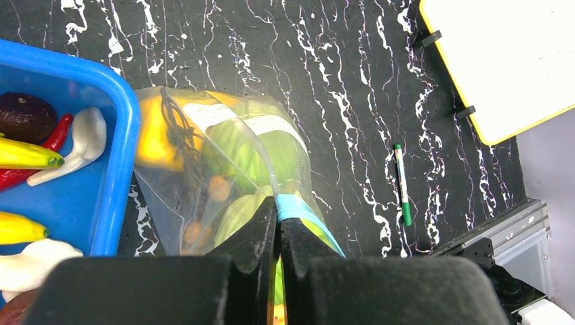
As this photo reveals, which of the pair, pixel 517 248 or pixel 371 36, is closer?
pixel 371 36

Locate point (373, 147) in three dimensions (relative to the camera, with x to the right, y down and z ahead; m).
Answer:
(0.149, -0.028, 0.479)

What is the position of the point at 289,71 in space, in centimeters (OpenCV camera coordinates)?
(1.0, -13.4, 41.9)

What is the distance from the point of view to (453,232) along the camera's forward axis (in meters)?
0.557

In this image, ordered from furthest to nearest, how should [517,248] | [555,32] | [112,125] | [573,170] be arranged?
[517,248], [573,170], [555,32], [112,125]

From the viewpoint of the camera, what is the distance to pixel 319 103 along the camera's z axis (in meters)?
0.439

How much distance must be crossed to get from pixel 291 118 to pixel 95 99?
24.2 centimetres

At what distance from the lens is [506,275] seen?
0.467m

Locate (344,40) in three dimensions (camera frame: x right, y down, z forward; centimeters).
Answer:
(9.6, -19.3, 44.9)

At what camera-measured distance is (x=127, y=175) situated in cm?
24.1

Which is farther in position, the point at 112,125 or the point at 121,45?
the point at 121,45

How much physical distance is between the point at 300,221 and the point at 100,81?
21.2 centimetres

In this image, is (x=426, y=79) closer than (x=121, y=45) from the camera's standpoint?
No

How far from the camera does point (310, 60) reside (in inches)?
16.95

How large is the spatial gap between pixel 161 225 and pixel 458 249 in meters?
0.537

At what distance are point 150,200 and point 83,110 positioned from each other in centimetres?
12.2

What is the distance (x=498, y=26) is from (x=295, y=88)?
34.3cm

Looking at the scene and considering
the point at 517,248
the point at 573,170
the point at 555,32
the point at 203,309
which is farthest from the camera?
the point at 517,248

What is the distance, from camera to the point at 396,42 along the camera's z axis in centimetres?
48.4

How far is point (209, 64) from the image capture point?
1.243 feet

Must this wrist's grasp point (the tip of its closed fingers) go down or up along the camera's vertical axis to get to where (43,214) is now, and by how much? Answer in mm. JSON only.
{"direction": "down", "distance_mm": 35}

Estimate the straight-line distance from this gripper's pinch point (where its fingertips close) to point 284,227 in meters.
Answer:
0.048

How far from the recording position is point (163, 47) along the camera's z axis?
1.175 feet

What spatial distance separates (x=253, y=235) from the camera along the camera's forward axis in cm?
9.2

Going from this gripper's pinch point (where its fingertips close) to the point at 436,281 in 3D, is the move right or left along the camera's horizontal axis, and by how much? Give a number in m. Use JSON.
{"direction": "right", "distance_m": 0.019}

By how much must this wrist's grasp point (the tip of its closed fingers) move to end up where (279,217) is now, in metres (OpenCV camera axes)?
(0.001, 0.001, -0.035)
